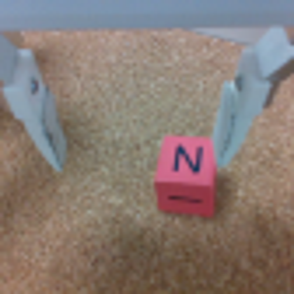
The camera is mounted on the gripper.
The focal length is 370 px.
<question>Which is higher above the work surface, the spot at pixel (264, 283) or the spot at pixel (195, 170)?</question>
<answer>The spot at pixel (195, 170).</answer>
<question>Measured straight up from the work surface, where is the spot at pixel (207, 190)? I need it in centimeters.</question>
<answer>2.9cm.</answer>
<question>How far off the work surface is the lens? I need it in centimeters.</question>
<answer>20.9cm.</answer>
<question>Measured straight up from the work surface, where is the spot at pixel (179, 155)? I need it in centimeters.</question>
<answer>3.3cm.</answer>
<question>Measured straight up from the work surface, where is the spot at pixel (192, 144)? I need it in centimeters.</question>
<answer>3.3cm.</answer>
